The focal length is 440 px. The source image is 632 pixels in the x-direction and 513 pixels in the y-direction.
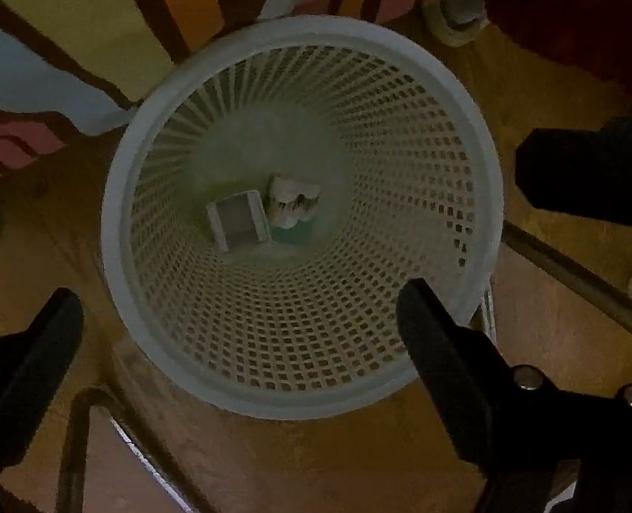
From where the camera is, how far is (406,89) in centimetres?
26.7

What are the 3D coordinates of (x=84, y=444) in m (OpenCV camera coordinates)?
(-0.218, 0.200, 0.364)

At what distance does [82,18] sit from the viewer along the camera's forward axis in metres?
0.101

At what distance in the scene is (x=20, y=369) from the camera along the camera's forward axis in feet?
0.233

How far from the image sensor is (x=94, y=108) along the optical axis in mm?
178

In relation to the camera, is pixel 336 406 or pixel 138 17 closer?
pixel 138 17

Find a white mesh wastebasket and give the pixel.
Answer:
(440, 88)

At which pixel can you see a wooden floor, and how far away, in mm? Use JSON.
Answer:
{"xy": [310, 484], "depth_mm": 604}

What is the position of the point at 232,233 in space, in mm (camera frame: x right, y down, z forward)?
(-79, -22, 410)

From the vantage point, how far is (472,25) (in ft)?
1.435

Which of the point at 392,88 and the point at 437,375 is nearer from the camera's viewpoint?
the point at 437,375

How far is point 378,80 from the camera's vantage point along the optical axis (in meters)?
0.272

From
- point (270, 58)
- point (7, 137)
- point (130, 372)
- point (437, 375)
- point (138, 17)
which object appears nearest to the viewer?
point (437, 375)

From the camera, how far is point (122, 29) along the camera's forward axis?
0.391ft

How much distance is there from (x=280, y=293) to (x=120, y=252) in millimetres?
182

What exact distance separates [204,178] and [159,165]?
0.141 m

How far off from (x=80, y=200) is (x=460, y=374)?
17.45 inches

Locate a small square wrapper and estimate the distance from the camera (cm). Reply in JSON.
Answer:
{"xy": [236, 216], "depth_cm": 41.1}

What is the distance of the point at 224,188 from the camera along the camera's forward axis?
0.417m

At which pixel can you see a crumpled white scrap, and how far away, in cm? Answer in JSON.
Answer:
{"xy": [296, 200], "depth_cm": 44.2}

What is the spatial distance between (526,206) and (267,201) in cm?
36.7
